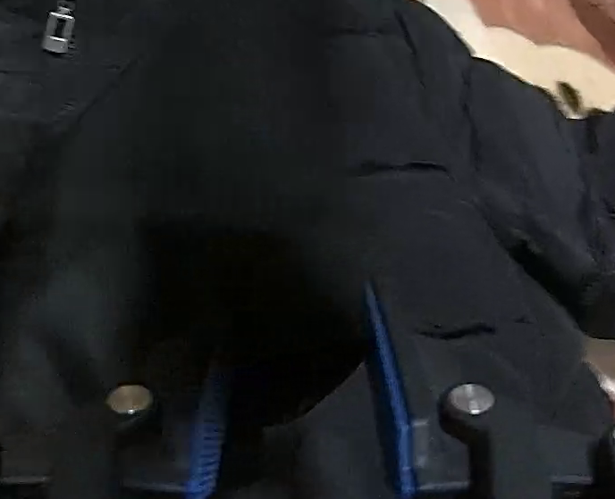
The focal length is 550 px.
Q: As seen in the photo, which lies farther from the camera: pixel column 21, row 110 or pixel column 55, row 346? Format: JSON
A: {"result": "pixel column 21, row 110"}
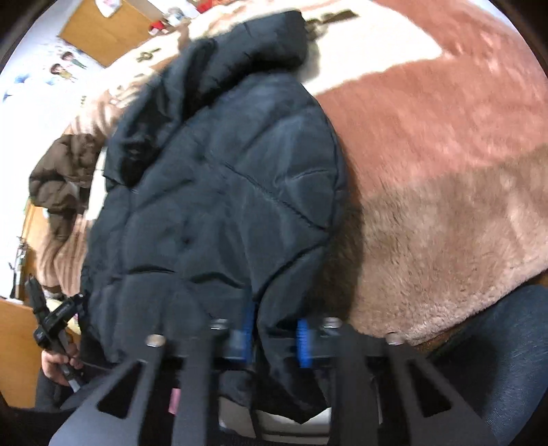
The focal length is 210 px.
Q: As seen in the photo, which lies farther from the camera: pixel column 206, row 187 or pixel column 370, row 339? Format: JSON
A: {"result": "pixel column 206, row 187"}
